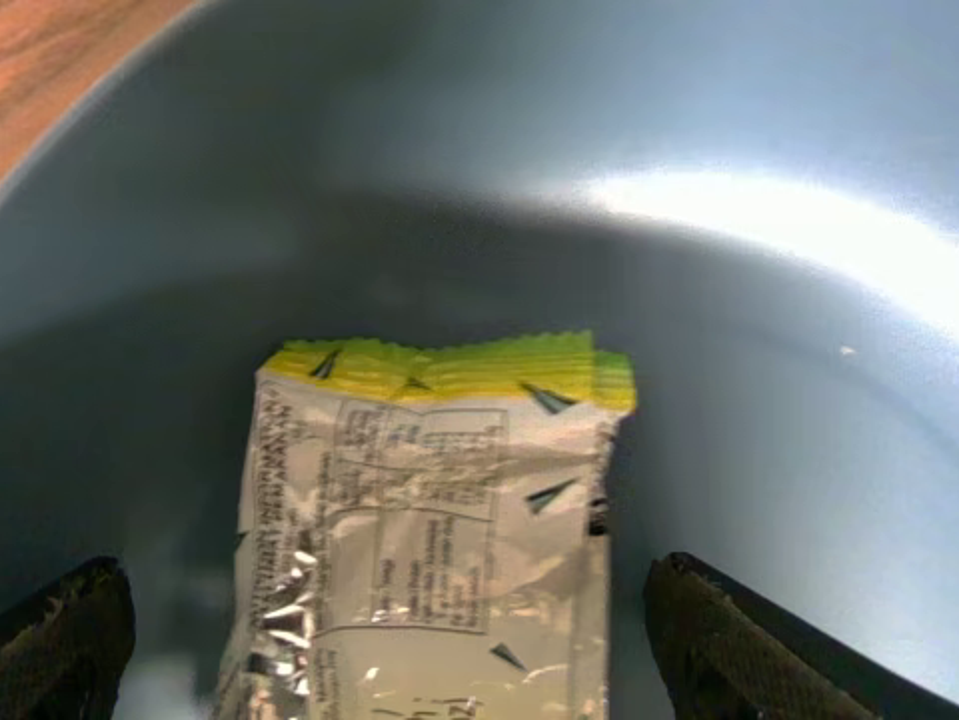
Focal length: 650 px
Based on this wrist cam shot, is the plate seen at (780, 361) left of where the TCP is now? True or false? False
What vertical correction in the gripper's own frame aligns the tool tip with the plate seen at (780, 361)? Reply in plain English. The up/down move of the end effector in its own frame that lines it up with the plate seen at (780, 361) is 3.0 cm up.
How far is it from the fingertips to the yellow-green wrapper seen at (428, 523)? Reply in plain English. The straight-line distance between the gripper tips and the yellow-green wrapper seen at (428, 523) is 1.6 cm.
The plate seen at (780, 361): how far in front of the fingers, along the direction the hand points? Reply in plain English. The forward offset of the plate seen at (780, 361) from the gripper's fingertips along the gripper's axis is 1.6 cm.
